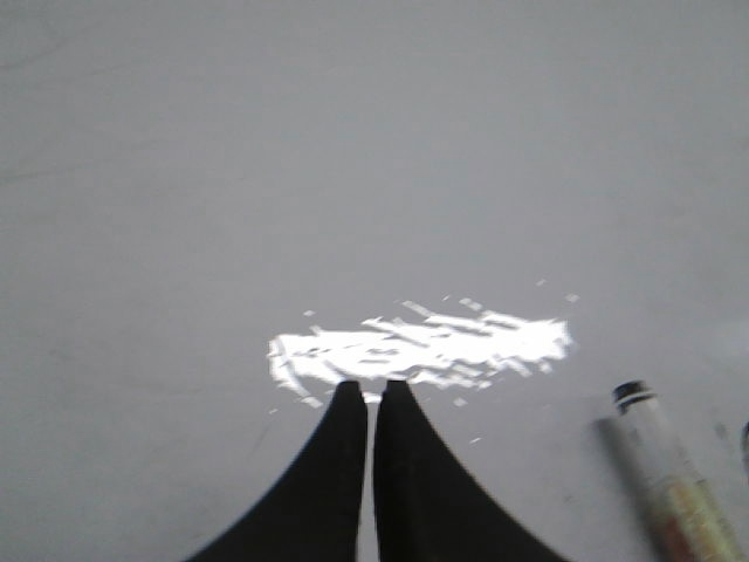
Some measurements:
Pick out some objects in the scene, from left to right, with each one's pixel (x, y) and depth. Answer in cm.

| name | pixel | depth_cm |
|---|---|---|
| black round object | [625, 390] | 24.3 |
| clear bottle with black cap | [684, 515] | 21.6 |

